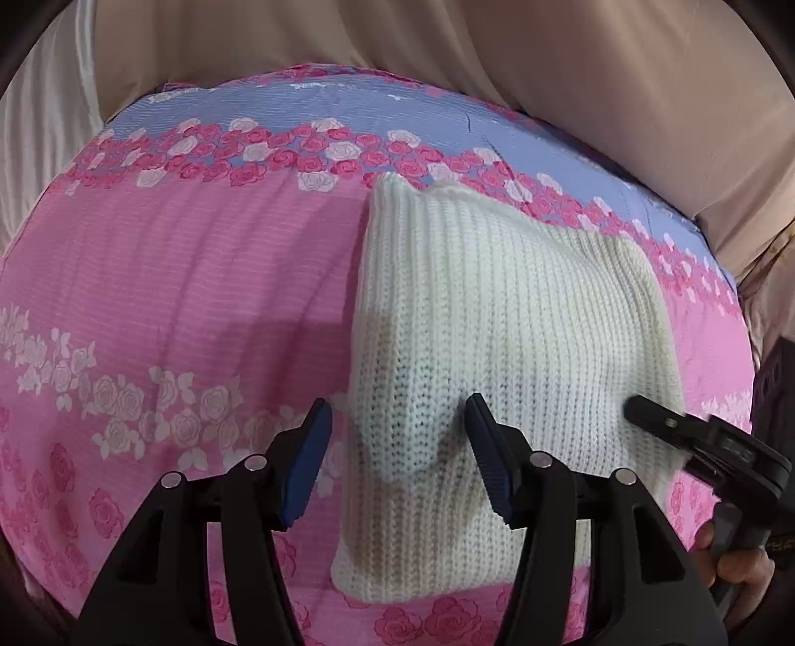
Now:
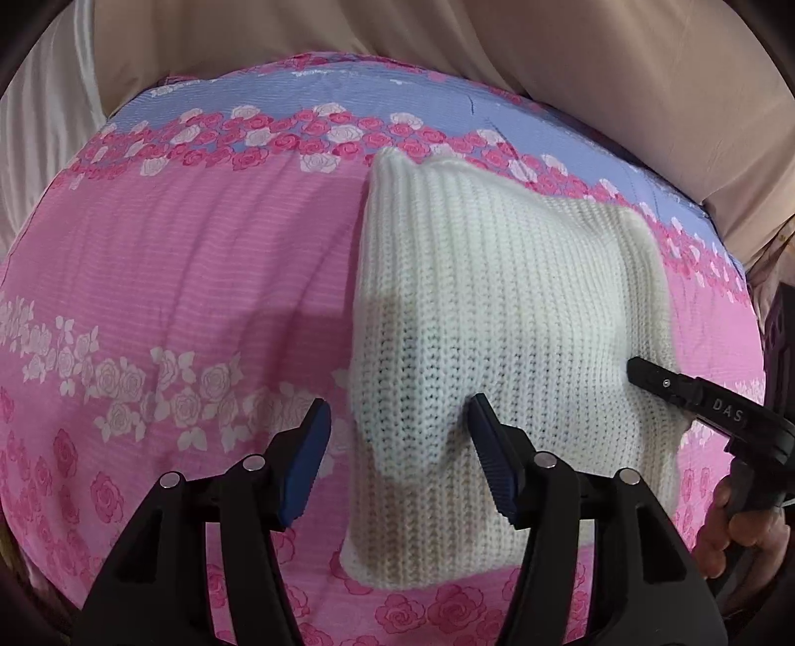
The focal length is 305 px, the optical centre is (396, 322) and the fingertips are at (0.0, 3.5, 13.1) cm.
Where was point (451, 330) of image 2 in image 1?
[443, 361]
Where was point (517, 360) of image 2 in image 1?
[504, 390]
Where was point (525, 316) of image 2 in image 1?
[512, 348]
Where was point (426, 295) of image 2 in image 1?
[421, 326]
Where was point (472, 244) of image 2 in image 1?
[468, 275]
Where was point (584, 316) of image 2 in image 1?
[572, 347]
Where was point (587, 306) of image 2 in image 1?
[576, 337]
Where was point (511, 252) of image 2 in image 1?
[505, 284]
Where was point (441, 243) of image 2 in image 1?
[438, 273]
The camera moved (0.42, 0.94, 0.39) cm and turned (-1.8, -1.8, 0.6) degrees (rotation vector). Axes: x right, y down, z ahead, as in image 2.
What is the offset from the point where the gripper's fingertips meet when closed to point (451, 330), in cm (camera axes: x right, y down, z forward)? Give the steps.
Match in image 1: (443, 361)
Lens distortion: small
Corrected for the turn = (443, 361) rotated by (1.8, 1.8, -0.6) degrees = (453, 351)
Shift in y = 351 − 330 = 21 px
Pixels from centre = 351 − 322 = 29 px
Depth = (focal length × move down − pixels from centre × move ahead) ÷ shift = (305 × 0.94 − 29 × 0.39) ÷ 21 = (286.7 − 11.31) ÷ 21 = 275.39 ÷ 21 = 13.1 cm
Right of the camera = (x − centre x) × depth ÷ focal length = (451 − 396) × 13.1 ÷ 305 = 2.4 cm
Down from the camera = (y − centre y) × depth ÷ focal length = (330 − 322) × 13.1 ÷ 305 = 0.3 cm
Offset = (right, down, depth) − fingertips = (2.4, 0.3, 13.1) − (0.0, 3.5, 13.1) = (2.4, -3.2, 0.0) cm
Would the fingertips close on that exact spot? no
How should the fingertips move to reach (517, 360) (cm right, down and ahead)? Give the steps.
Match in image 1: (504, 390)
Lens distortion: too large to triangulate
Estimated depth ≈ 13.2 cm
Right of the camera ≈ 5.6 cm
Down from the camera ≈ 1.7 cm
Offset = (right, down, depth) − fingertips = (5.6, 1.7, 13.2) − (0.0, 3.5, 13.1) = (5.6, -1.8, 0.1) cm
Would the fingertips close on that exact spot? no
